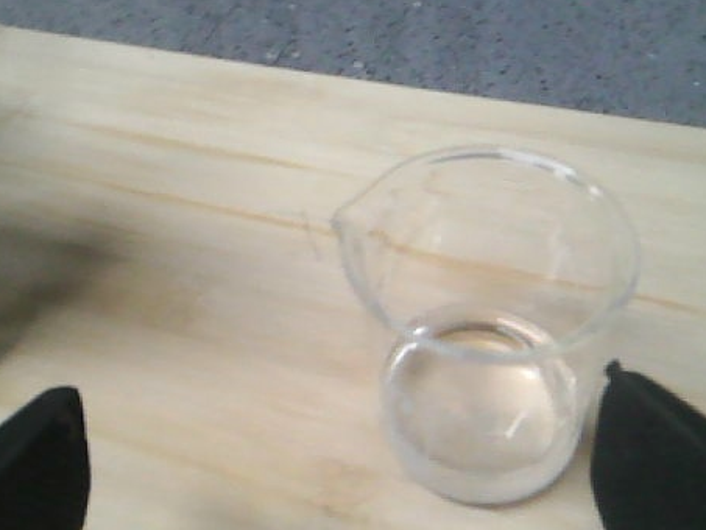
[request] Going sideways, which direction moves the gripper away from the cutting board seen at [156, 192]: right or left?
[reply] Right.
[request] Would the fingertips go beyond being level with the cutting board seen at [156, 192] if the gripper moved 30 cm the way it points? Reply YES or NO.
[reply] YES.
